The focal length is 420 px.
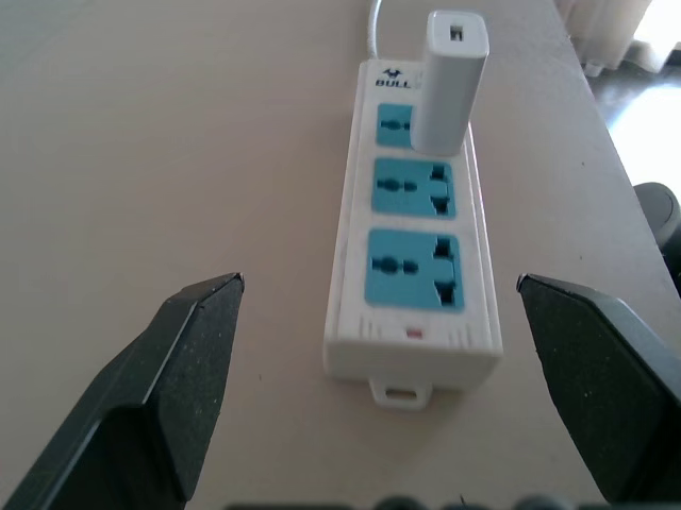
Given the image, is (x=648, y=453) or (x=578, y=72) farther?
(x=578, y=72)

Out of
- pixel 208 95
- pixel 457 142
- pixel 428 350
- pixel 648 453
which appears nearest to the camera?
pixel 648 453

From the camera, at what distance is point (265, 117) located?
0.26 m

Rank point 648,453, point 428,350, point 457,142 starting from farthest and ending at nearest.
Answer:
1. point 457,142
2. point 428,350
3. point 648,453

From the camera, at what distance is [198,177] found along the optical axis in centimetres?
22.8

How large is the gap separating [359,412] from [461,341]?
0.05 metres

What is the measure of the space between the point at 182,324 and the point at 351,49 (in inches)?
11.27

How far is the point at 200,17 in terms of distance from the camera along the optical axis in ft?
1.11

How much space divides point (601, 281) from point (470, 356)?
0.337 feet

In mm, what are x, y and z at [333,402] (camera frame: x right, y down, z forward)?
(-2, 54, 155)

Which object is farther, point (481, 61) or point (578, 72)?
point (578, 72)

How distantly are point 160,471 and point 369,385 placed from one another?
0.10 metres

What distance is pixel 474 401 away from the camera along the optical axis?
15.6cm

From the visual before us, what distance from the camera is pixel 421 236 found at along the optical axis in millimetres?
152

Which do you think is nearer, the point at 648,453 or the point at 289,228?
the point at 648,453

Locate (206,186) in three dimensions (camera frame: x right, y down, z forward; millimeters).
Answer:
(-71, -37, 224)

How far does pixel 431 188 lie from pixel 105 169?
0.590 ft

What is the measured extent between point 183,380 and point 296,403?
0.305 feet

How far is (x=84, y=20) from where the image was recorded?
0.33m

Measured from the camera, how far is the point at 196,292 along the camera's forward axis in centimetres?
8.5

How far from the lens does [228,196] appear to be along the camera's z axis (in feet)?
0.72

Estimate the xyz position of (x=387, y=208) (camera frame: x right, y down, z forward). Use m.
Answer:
(0.018, -0.018, 0.160)

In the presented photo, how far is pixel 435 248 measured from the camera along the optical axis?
0.498 ft
